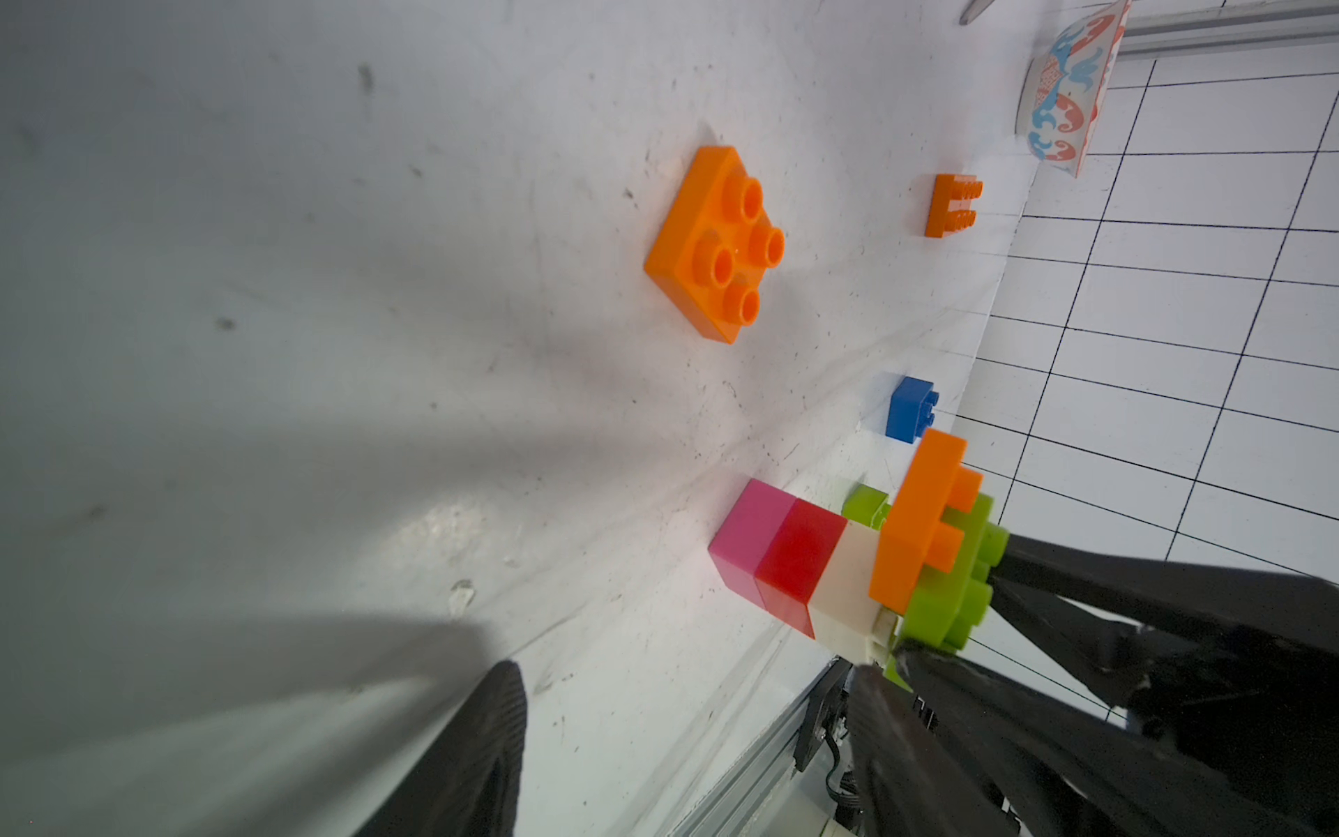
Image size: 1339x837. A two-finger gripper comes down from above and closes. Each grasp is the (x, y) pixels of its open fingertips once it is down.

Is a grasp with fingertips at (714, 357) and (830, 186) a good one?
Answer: No

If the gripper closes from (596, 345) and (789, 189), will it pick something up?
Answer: Yes

